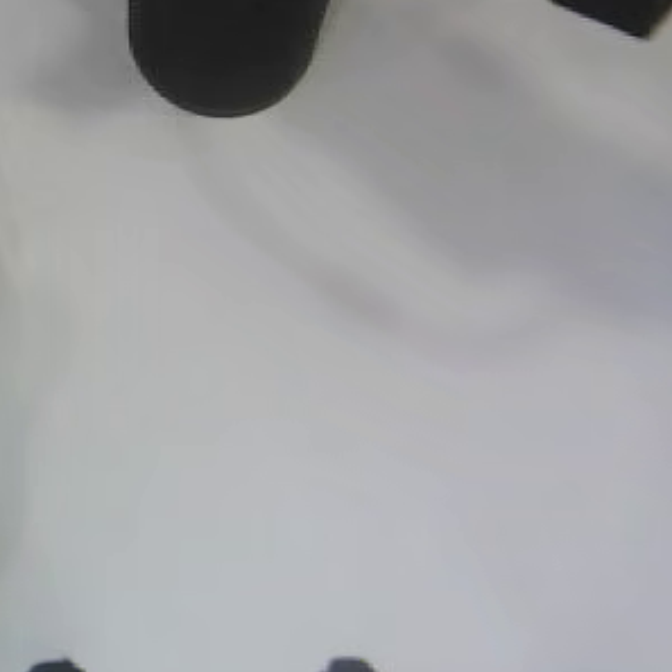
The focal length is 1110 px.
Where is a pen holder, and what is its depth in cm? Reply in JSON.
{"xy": [220, 39], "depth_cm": 41.1}
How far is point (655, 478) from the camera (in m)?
0.45
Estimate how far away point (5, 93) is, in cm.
46.7
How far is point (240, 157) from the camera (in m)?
0.47
